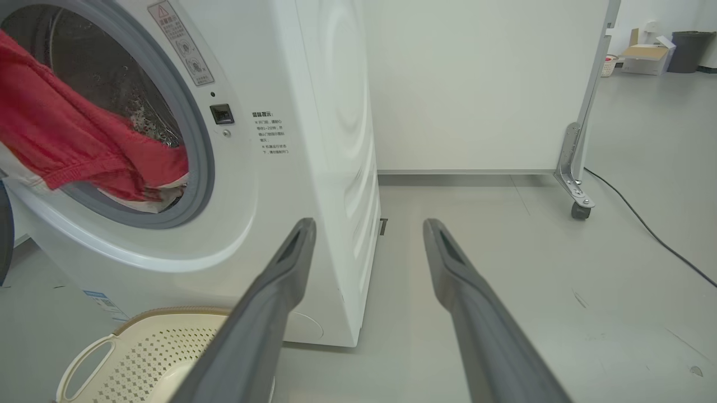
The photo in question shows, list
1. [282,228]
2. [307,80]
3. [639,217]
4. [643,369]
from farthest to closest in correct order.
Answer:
[639,217], [643,369], [282,228], [307,80]

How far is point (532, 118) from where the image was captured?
0.809 meters

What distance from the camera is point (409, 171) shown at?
99.2cm

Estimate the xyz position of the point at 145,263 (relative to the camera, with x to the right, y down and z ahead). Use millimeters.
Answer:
(-365, 71, 472)

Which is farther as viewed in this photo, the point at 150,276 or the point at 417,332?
the point at 417,332

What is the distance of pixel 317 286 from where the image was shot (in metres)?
0.429

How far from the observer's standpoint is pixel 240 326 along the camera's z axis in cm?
6.7

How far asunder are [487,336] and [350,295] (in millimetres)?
438

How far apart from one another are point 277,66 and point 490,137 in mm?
807

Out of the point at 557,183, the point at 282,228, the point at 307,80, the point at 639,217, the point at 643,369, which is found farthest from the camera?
the point at 557,183

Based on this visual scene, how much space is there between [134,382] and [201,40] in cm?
59.0

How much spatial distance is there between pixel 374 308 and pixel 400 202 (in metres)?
0.459

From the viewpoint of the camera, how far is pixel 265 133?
28.8 centimetres

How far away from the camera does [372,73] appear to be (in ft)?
2.691

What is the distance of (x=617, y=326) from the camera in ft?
1.713

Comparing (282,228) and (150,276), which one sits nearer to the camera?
(282,228)

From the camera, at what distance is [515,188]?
0.969 metres

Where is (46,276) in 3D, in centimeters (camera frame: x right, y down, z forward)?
(-101.6, 17.6, 86.3)

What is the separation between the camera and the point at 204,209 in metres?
0.396

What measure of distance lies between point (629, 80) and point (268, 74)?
3113 mm

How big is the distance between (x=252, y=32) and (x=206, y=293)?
421 millimetres

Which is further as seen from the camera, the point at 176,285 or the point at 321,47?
the point at 176,285

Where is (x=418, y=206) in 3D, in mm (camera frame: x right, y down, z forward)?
(221, -59, 955)
